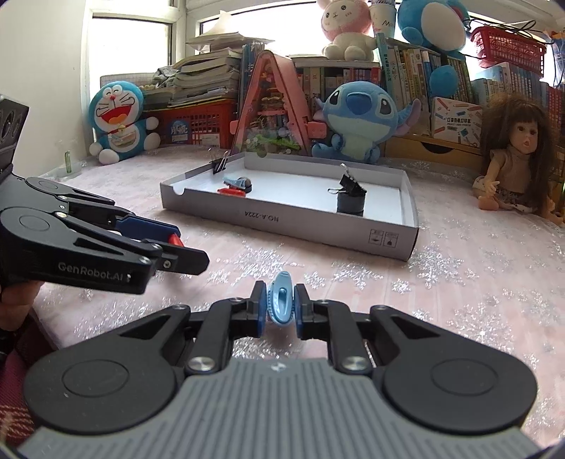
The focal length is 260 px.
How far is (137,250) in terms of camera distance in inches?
5.21

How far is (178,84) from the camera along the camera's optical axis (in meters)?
0.64

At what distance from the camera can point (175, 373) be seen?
0.05 m

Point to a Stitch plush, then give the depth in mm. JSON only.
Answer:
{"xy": [360, 117], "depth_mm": 434}

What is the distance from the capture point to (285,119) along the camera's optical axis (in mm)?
515

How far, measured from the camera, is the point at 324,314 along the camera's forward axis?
0.09 m

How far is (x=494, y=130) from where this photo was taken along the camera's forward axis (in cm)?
34.4

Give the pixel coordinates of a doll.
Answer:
[515,155]

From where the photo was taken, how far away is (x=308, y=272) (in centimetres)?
21.5

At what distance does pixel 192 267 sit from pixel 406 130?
0.49 meters

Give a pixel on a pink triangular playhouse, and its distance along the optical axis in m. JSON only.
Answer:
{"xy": [272, 105], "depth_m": 0.514}

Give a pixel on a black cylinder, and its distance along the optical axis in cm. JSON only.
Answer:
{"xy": [350, 204], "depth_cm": 29.7}

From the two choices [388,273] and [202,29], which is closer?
[388,273]

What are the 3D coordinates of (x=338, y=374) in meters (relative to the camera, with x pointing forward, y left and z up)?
(0.052, -0.014, -0.034)

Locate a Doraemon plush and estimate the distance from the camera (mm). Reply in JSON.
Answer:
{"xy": [118, 119], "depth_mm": 602}

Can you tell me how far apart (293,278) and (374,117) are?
362 mm

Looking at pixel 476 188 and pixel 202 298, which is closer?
pixel 202 298

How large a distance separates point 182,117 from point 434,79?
0.68 m

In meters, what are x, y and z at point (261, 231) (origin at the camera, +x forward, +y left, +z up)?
(0.273, 0.018, -0.007)

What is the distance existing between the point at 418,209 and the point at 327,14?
60.6cm

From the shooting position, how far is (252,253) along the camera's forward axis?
0.24 metres

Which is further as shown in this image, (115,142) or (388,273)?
(115,142)

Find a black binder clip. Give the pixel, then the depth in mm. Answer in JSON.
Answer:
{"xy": [219, 164], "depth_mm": 420}
